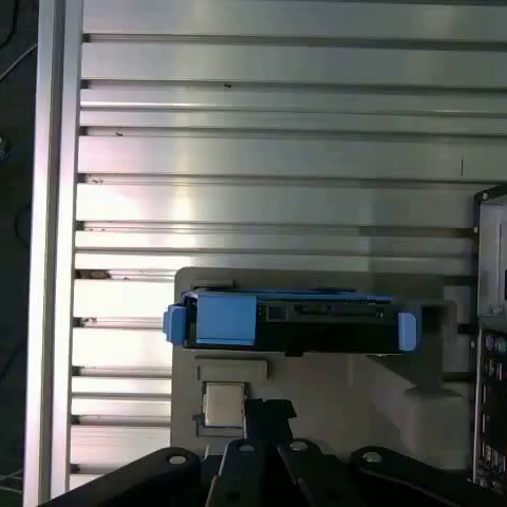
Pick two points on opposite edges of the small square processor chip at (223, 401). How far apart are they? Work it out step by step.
Physical size ≈ 3.3 cm
Endpoints: (222, 427), (225, 382)
Size in pixels = √((225 - 222)² + (427 - 382)²) = 45 px
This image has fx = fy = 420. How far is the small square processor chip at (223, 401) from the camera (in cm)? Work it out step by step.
Depth = focal length × physical size / size in pixels = 420 × 3.3 / 45 = 30.8 cm
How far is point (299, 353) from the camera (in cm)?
19.0
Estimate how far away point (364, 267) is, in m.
0.34
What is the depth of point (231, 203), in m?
0.35
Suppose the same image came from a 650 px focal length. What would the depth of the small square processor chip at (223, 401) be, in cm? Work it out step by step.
Depth = focal length × physical size / size in pixels = 650 × 3.3 / 45 = 47.7 cm
